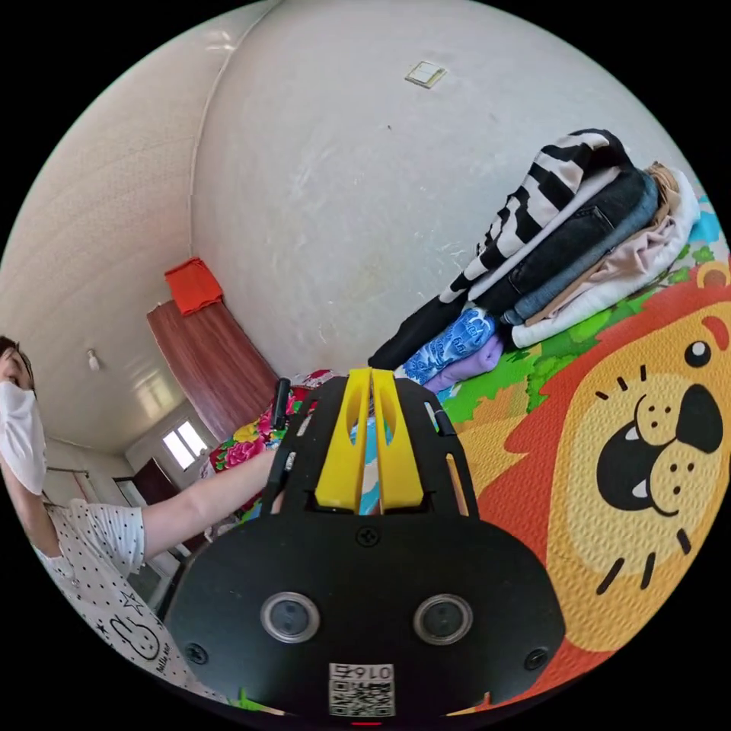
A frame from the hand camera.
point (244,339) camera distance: 7.7 feet
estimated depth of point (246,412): 6.7 feet
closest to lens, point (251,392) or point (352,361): point (352,361)
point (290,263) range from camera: 4.5 feet
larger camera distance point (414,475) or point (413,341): point (413,341)
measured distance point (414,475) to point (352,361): 4.9 feet
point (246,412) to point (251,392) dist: 0.8 feet
